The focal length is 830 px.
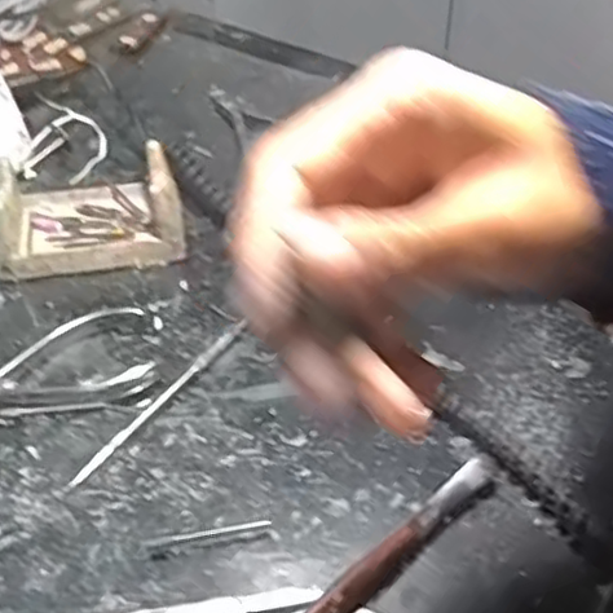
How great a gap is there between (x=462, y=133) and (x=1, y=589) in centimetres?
24.4

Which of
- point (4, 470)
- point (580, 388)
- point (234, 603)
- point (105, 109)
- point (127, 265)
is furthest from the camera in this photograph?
point (105, 109)

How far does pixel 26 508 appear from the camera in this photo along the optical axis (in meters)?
0.339

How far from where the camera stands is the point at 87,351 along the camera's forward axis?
407 millimetres

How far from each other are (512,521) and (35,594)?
19.1 centimetres

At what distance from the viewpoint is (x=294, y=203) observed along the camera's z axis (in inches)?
7.29

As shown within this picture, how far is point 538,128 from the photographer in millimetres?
199

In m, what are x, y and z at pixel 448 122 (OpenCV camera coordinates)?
(0.033, -0.043, 0.195)

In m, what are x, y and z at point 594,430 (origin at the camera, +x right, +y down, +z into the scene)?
(0.130, 0.056, 0.373)

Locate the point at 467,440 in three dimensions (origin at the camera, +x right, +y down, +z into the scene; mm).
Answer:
(72, 60, 369)

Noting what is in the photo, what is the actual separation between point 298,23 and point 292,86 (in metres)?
0.323

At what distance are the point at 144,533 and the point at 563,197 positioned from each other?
0.222 metres

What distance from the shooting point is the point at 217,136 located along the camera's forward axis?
0.545m

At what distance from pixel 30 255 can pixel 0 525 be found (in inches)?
6.31

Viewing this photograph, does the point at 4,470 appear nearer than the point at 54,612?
No

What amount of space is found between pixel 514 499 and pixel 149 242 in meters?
0.231

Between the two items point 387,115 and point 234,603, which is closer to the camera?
point 387,115

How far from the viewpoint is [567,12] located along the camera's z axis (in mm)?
838

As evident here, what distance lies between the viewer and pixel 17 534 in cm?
33.0

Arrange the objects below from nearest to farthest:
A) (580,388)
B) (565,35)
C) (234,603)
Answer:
(234,603), (580,388), (565,35)

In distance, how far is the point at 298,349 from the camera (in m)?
0.183

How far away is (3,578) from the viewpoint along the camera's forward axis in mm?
318
